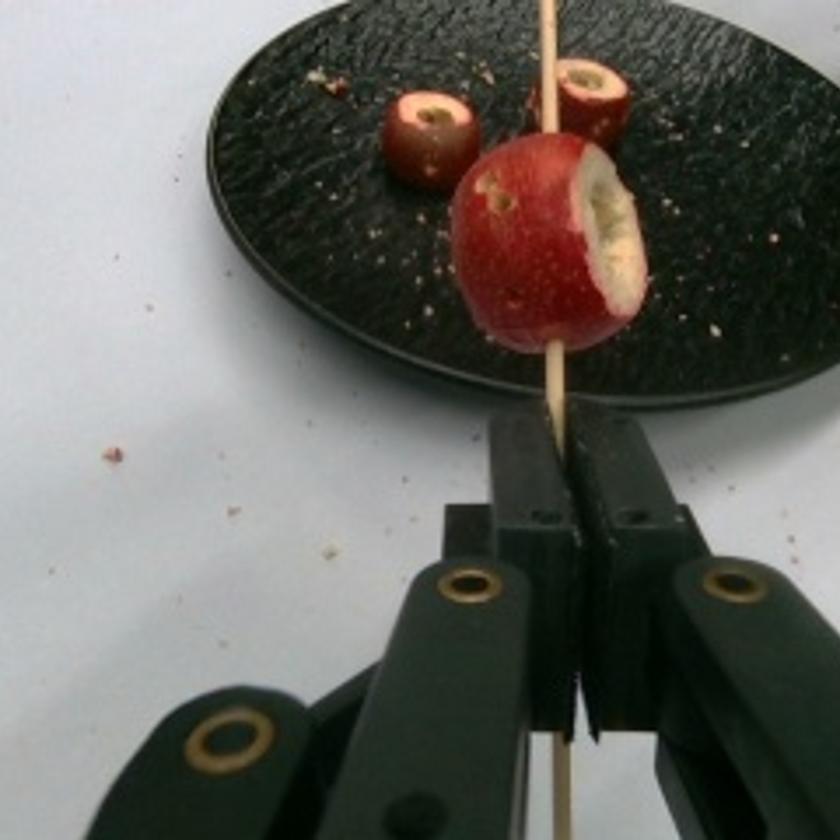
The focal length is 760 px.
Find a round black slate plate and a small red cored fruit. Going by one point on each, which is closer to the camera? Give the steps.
Round black slate plate: pixel (761, 166), depth ≈ 24.6 cm
Small red cored fruit: pixel (544, 218), depth ≈ 8.4 cm
Depths: 8.4 < 24.6
Closer: small red cored fruit
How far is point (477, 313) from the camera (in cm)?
9.5
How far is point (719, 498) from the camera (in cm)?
17.9
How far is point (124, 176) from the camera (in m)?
0.23
